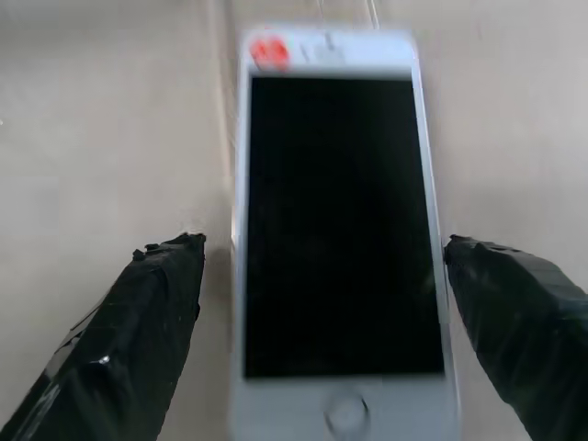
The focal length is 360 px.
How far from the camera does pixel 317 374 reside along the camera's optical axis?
8.6cm

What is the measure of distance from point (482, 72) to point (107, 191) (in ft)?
0.436

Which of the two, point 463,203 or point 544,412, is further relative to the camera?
point 463,203

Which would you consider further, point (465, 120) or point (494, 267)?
point (465, 120)

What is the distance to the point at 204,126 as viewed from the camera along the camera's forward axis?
119mm

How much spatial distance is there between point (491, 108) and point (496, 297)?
80 millimetres

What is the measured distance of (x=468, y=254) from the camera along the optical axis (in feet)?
0.278

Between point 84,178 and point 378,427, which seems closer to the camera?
point 378,427

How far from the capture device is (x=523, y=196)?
4.57 inches

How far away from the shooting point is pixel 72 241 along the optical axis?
4.20 inches

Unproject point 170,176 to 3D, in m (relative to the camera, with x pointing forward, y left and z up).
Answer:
(0.114, 0.038, 0.014)

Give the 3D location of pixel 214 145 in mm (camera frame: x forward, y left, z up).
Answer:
(118, 25, 24)

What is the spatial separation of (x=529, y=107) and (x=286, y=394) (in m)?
0.123

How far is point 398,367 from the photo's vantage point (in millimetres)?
88

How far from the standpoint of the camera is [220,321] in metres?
0.103

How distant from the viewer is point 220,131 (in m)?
0.119

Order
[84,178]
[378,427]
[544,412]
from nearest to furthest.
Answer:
[544,412] → [378,427] → [84,178]

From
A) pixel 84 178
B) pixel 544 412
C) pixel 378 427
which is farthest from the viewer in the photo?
pixel 84 178

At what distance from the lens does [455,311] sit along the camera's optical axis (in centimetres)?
11.0

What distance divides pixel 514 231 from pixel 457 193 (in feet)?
0.068

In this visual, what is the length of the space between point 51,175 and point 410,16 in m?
0.134

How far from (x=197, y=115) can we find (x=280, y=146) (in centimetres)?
3.6

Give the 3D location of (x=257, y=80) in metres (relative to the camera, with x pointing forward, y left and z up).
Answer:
(0.109, 0.010, 0.042)
